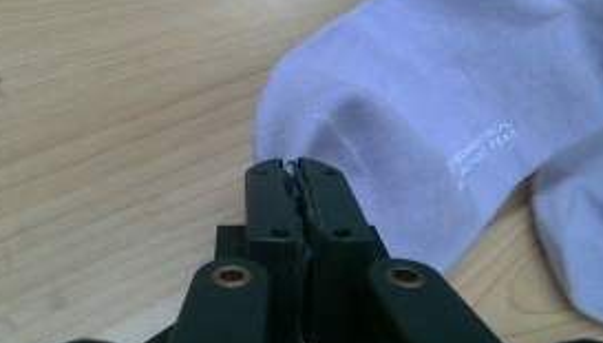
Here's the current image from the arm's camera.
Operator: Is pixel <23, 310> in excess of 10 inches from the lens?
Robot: No.
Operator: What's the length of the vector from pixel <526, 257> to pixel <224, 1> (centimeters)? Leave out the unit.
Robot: 17.5
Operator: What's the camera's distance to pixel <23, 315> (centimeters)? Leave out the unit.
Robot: 14.6
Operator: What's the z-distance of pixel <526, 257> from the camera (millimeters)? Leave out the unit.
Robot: 194
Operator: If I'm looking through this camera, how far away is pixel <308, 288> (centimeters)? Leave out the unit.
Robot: 8.3
